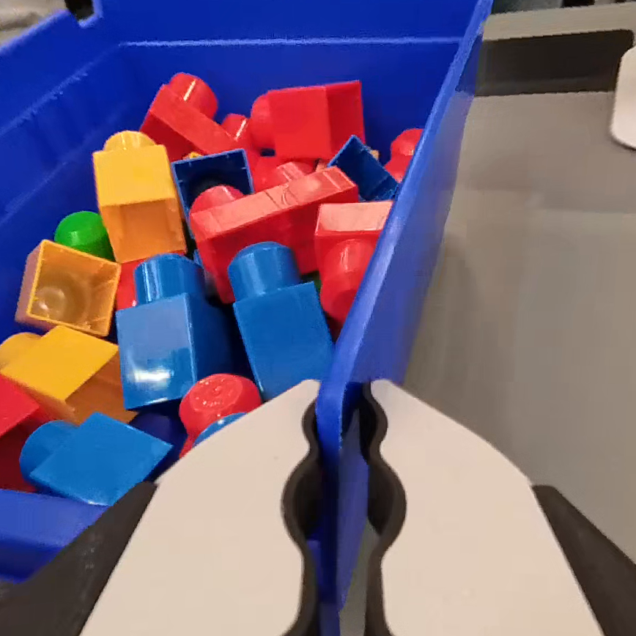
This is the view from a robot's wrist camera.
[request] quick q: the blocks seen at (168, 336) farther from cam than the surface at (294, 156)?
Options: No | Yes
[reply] No
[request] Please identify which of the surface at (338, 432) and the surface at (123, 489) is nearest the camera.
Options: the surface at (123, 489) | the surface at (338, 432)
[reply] the surface at (338, 432)
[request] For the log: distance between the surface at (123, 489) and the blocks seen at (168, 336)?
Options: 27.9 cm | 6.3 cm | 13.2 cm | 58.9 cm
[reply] 6.3 cm
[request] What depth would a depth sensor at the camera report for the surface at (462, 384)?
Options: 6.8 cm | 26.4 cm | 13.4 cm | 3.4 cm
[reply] 26.4 cm
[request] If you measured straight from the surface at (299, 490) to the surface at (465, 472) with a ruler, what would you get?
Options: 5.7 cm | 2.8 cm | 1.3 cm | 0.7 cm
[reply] 2.8 cm
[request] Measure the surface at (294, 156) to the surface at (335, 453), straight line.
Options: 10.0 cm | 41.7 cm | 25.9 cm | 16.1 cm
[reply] 25.9 cm
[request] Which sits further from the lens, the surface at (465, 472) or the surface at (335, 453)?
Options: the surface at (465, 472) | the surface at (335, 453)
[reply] the surface at (335, 453)
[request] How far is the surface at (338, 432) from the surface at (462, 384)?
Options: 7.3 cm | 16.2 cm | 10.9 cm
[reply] 16.2 cm
